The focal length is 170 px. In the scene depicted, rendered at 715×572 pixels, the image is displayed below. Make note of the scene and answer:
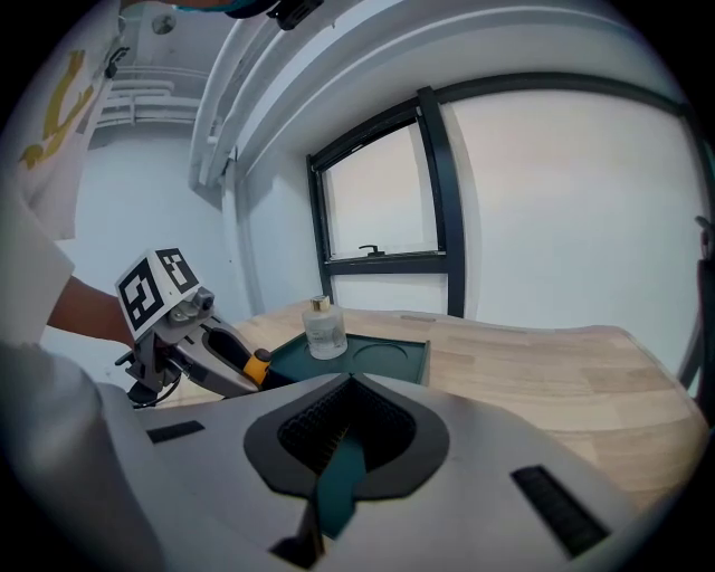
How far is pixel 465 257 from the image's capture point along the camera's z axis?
61.7 cm

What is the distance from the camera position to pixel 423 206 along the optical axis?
0.726 m

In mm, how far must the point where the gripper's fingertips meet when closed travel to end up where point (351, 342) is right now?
186

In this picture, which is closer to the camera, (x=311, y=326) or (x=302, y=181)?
(x=311, y=326)

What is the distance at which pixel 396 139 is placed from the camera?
0.694m

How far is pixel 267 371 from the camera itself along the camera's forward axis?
168mm

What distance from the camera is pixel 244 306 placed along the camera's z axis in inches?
48.49

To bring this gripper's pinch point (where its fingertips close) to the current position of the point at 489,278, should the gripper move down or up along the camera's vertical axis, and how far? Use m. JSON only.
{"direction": "up", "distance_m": 0.088}

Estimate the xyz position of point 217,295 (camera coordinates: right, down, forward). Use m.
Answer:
(-1.281, 0.079, 1.281)

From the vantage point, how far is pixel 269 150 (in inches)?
34.58

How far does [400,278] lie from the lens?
872mm

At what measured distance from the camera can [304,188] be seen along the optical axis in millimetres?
1001

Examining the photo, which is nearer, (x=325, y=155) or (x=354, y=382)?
(x=354, y=382)

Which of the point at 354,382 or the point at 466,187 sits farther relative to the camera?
the point at 466,187

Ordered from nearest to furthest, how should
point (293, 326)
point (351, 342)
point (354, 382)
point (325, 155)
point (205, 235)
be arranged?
point (354, 382) < point (351, 342) < point (293, 326) < point (325, 155) < point (205, 235)

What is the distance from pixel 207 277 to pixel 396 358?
1.716 meters

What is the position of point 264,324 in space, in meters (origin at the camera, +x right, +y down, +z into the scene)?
(-0.361, 0.146, 0.595)

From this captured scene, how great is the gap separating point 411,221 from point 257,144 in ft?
4.078

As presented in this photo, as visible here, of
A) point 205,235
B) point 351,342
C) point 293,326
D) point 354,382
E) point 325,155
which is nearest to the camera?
point 354,382

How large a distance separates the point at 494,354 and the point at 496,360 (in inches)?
0.71

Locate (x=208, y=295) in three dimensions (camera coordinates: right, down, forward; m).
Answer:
(-0.174, 0.010, 0.159)

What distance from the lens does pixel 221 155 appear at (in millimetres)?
834

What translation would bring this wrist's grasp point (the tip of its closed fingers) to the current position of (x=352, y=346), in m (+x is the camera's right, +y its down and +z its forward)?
(-0.002, 0.048, 0.168)

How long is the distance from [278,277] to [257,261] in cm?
38.2

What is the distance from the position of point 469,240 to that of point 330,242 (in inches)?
32.77

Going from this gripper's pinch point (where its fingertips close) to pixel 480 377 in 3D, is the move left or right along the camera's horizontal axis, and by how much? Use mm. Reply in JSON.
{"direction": "right", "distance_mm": 215}

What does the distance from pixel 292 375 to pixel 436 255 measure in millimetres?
715
